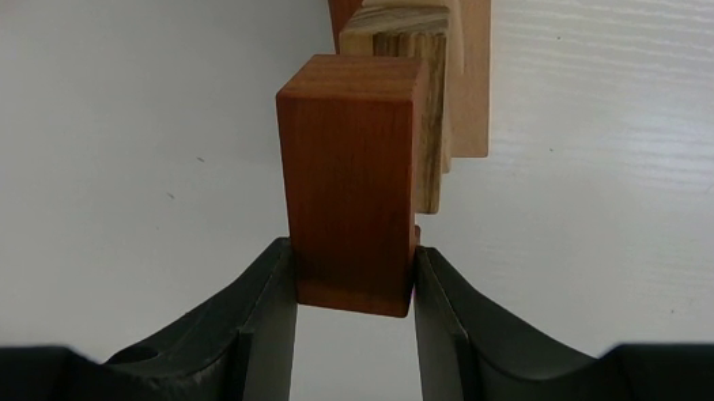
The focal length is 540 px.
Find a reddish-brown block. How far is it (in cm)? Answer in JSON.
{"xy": [348, 110], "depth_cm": 11.0}
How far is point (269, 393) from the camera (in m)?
0.097
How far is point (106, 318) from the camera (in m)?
0.354
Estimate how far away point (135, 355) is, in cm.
7.1
